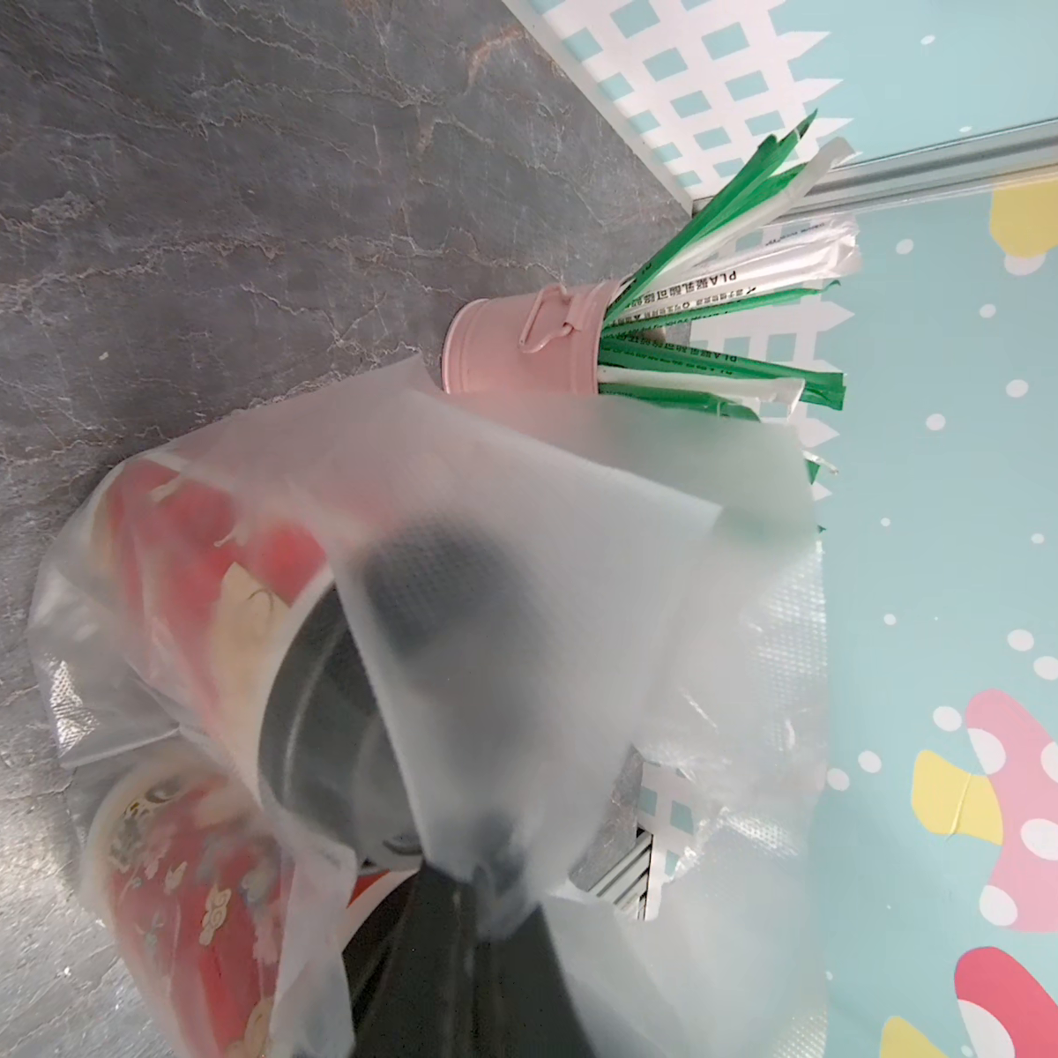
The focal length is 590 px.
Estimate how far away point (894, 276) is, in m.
0.61
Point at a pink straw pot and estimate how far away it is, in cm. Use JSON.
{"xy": [518, 343], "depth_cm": 34.6}
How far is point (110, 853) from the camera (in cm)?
22.9
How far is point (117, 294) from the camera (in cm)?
24.1
